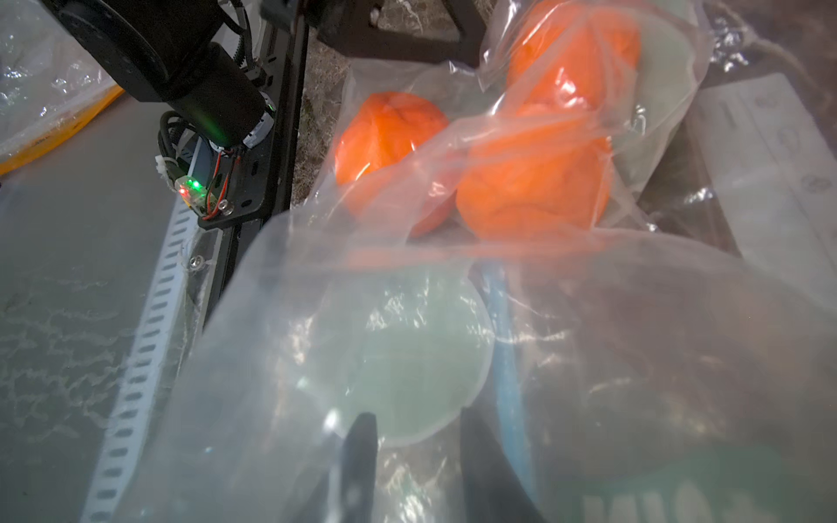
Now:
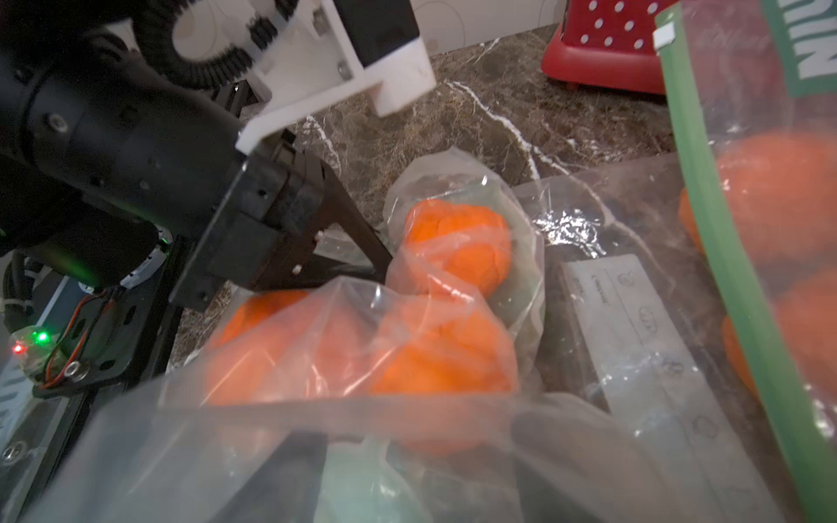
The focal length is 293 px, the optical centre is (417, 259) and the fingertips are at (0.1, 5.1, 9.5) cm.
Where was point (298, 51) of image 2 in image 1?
out of view
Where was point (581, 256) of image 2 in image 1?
[711, 77]
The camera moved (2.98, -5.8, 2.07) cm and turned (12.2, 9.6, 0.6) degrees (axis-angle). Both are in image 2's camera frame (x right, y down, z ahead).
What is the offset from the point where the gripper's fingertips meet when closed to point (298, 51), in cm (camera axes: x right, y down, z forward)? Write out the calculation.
Match in image 1: out of view, so can't triangulate
Depth by eye ≈ 12.0 cm
Right of the camera ≈ -4.9 cm
Down from the camera ≈ -8.0 cm
Offset = (right, down, depth) - fingertips = (-4.9, -8.0, 12.0) - (0.1, 5.1, 9.5) = (-5.0, -13.1, 2.5) cm
Between the fingers? no
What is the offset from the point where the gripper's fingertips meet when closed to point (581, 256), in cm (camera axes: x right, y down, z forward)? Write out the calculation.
Match in image 1: (711, 77)
Lens distortion: small, but non-square pixels can throw off triangulation
Depth by eye ≈ 20.3 cm
Right of the camera = (x - centre x) × depth / focal length = (581 - 417) × 20.3 / 293 = 11.4 cm
Down from the camera = (y - centre y) × depth / focal length = (256 - 259) × 20.3 / 293 = -0.2 cm
Offset = (right, down, depth) - fingertips = (11.4, -0.2, 20.3) - (0.1, 5.1, 9.5) = (11.3, -5.3, 10.8) cm
Between the fingers? no
